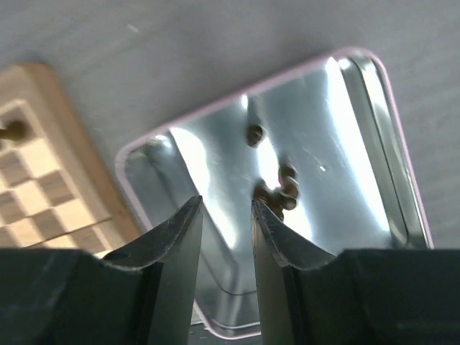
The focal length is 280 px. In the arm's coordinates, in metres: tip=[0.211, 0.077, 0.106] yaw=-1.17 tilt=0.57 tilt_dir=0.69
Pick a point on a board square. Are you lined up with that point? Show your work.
Board square: pixel (13, 170)
Spot straight below the gripper: (248, 158)
Gap right in the image ~ -0.207 m
Gap up in the image ~ -0.014 m
Image right, in the arm's axes = (cos(yaw), sin(yaw)) = (cos(-1.17), sin(-1.17)) = (0.390, -0.921)
Image up, in the arm's axes = (-sin(yaw), cos(yaw)) = (0.921, 0.390)
Move = gap right * image right + gap up * image up = -0.207 * (0.390, -0.921) + (-0.014) * (0.921, 0.390) = (-0.094, 0.185) m
New position = tip + move = (0.211, 0.077) + (-0.094, 0.185) = (0.117, 0.262) m
Distance to move = sqrt((-0.094)**2 + 0.185**2) = 0.208 m
Lined up (within 0.02 m)? 0.208 >= 0.02, so no
